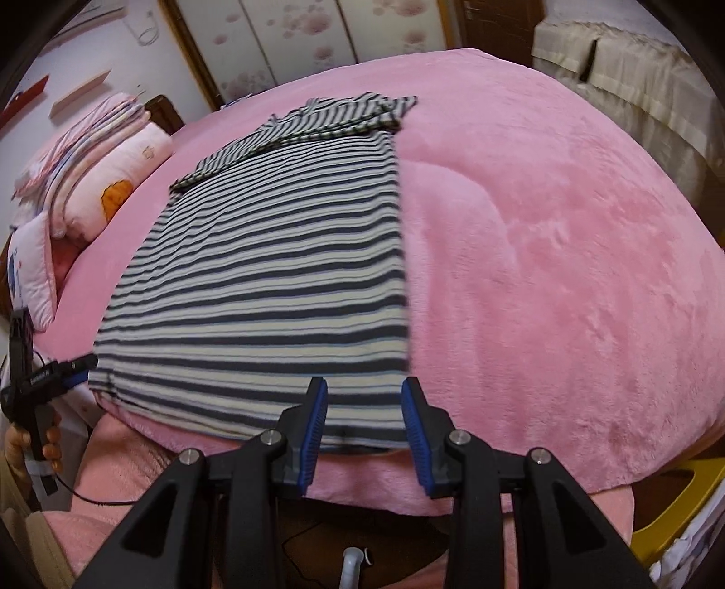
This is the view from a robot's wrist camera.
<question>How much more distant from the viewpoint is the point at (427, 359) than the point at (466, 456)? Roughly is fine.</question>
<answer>8 centimetres</answer>
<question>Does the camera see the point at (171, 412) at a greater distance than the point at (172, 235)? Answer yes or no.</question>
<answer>No</answer>
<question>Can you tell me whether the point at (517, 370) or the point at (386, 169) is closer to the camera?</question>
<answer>The point at (517, 370)</answer>
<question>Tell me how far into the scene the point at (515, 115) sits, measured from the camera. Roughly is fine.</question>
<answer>28 centimetres</answer>
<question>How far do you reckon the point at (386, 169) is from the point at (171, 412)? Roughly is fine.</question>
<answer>30 centimetres</answer>
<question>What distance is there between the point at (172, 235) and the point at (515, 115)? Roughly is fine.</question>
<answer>52 centimetres</answer>
